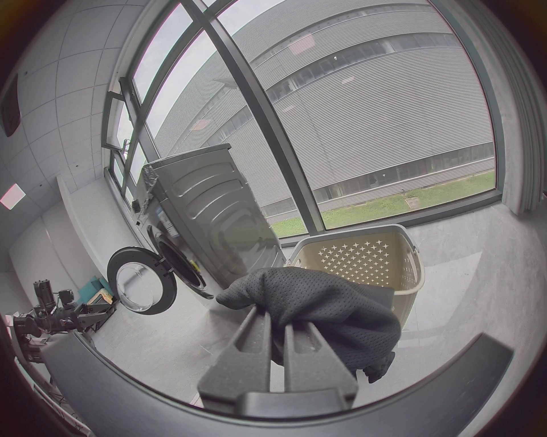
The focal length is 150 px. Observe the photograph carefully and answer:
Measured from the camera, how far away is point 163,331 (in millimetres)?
833

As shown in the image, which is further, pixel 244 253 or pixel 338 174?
pixel 338 174

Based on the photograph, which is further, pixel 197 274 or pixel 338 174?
pixel 338 174

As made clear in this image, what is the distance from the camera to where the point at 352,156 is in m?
0.775

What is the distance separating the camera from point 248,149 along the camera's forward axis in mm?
986

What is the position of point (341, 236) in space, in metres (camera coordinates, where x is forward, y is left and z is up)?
(0.486, -0.235, -0.064)

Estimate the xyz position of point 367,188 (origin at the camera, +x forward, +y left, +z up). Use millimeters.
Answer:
(832, -587, 188)

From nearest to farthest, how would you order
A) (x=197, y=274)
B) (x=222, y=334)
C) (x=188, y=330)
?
(x=197, y=274) → (x=222, y=334) → (x=188, y=330)

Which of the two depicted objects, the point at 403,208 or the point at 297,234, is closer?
the point at 403,208

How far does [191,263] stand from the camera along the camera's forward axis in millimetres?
466

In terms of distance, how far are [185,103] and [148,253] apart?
1244 millimetres

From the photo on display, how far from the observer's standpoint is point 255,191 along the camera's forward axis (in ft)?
3.799

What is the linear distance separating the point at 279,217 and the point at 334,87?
0.966 metres

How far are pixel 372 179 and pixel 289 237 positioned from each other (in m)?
0.781

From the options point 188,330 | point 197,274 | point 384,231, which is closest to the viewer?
point 384,231

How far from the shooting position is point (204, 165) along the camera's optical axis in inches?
19.92

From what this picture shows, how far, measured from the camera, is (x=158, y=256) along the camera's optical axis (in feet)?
2.264

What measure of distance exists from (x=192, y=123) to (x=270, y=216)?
1076 mm

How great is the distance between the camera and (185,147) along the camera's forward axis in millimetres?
1220

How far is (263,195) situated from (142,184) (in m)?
0.862

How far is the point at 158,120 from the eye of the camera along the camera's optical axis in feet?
3.883

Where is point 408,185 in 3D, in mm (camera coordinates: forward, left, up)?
(704, -825, 202)

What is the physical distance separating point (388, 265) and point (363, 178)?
0.577 metres
